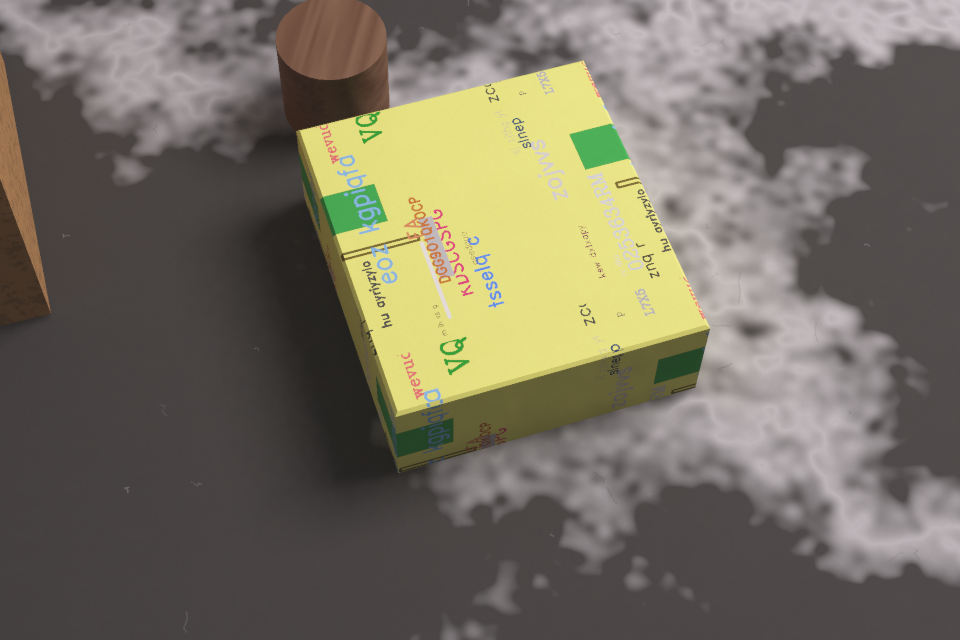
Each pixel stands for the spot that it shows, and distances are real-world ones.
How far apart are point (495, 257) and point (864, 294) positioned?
99mm

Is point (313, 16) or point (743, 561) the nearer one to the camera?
point (743, 561)

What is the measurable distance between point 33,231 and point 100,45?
0.223 ft

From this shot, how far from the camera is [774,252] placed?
1.410 ft

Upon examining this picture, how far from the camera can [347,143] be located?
1.344ft

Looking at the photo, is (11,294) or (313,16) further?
(313,16)

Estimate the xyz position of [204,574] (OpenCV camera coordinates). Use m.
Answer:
(-0.063, 0.058, 0.380)

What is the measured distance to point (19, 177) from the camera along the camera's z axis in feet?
1.374

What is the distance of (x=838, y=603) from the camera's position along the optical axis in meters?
0.379

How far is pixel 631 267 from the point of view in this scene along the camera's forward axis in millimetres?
392

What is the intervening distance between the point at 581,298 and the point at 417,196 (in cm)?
4.8

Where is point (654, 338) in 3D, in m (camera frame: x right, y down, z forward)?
(0.040, 0.004, 0.382)

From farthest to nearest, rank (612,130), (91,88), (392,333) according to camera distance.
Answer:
(91,88) > (612,130) > (392,333)

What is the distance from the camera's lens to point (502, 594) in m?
0.379

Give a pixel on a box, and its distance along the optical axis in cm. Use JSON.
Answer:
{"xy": [498, 264], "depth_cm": 39.2}

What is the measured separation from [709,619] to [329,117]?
0.530 ft

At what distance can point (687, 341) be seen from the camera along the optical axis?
0.386 m

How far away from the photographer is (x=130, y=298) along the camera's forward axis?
419 mm
